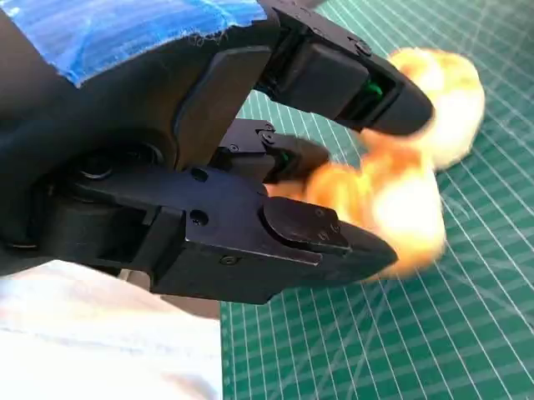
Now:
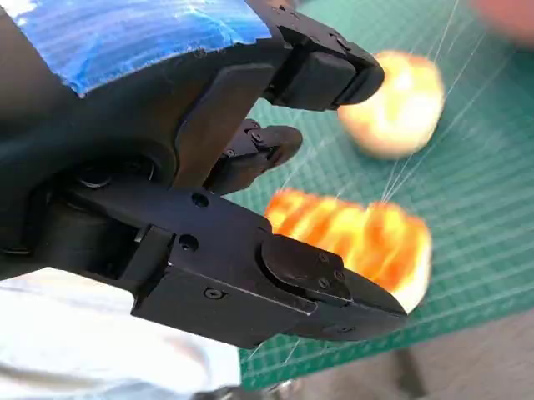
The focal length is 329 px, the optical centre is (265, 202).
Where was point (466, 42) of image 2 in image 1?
[506, 37]
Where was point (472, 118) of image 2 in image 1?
[522, 125]
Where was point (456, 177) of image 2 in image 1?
[508, 199]
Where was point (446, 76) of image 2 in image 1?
[483, 78]
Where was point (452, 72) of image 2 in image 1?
[489, 74]
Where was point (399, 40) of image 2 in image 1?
[421, 42]
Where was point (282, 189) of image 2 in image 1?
hidden
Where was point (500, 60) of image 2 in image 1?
out of view
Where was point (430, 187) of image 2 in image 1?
[473, 211]
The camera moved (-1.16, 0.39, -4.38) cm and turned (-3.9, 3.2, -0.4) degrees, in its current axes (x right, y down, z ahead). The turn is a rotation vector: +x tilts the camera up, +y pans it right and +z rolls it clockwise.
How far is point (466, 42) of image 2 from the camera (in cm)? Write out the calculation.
In image 1: (506, 37)
Lens distortion: small
Corrected for the turn = (506, 37) rotated by (3.9, -3.2, 0.4) degrees = (488, 17)
Disparity in y = 17 - 42 = -25 px
Pixels from centre = 17 - 202 = -185 px
Depth = (focal length * move down - pixels from centre * move ahead) / disparity = (329 * 0.39 - (-185) * (-4.38)) / (-25) = (128.31 - 810.3) / (-25) = -681.99 / (-25) = 27.3 cm
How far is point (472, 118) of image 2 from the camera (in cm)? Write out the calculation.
In image 1: (522, 125)
Lens distortion: small
Corrected for the turn = (522, 125) rotated by (3.9, -3.2, 0.4) degrees = (498, 106)
Disparity in x = 498 - 472 = 26 px
Pixels from centre = 498 - 265 = 233 px
Depth = (focal length * move right - pixels from centre * move ahead) / disparity = (329 * (-1.16) - 233 * (-4.38)) / 26 = (-381.64 - (-1020.54)) / 26 = 638.9 / 26 = 24.6 cm
